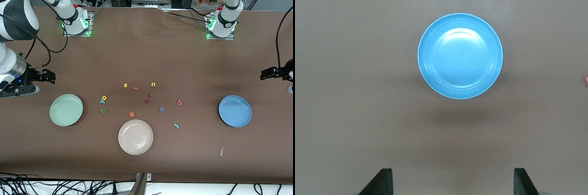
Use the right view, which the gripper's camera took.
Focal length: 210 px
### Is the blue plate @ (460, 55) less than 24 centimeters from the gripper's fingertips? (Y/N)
N

